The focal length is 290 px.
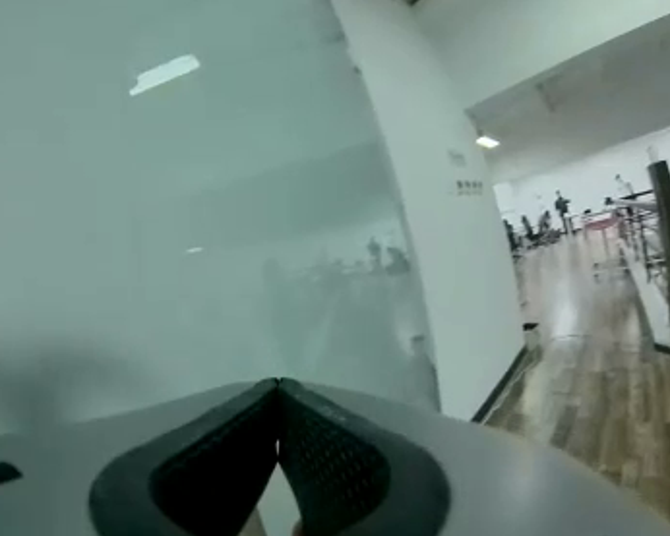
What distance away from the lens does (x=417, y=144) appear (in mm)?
1500

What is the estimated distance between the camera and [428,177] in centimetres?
151.7

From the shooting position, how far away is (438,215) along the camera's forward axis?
1.515 meters

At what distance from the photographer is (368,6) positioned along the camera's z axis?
154.6 cm

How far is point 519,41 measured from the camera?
5.492 feet

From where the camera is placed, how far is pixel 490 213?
212.0cm

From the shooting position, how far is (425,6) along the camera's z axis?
2.019m
